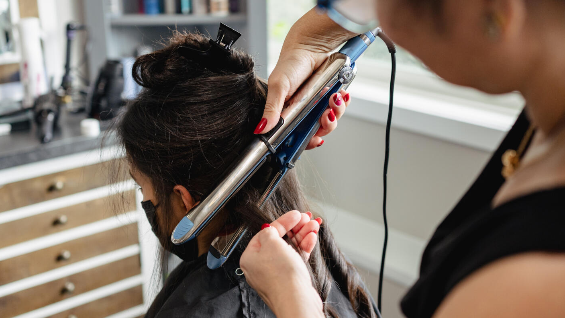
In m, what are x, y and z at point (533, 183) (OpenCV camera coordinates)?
(0.21, 0.02, 0.46)

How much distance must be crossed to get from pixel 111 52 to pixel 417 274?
146 centimetres

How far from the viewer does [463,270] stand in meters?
0.46

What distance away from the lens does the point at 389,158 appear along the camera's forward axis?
6.67ft

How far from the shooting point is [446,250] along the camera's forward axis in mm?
499

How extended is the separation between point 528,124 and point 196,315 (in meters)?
0.60

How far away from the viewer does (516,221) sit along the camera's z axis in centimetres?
44

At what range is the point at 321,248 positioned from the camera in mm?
1095

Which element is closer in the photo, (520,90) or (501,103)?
(520,90)

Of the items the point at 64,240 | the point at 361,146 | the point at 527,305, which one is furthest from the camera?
the point at 361,146

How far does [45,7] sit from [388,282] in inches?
64.9

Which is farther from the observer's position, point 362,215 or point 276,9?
point 276,9

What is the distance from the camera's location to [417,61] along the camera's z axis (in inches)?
87.2

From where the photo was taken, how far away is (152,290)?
1.40 meters

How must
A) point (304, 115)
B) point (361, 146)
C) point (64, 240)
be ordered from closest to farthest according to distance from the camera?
point (304, 115) → point (64, 240) → point (361, 146)

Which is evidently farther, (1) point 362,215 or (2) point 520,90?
(1) point 362,215

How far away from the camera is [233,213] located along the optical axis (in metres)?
1.01

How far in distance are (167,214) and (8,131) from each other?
1.05m

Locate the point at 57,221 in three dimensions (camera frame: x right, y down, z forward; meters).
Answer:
(-0.75, 0.21, 1.79)

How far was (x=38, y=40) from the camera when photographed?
6.62ft

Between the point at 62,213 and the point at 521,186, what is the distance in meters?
1.62

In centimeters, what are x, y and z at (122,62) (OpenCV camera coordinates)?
(-57, -34, 196)

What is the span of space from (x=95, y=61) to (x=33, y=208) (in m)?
0.69
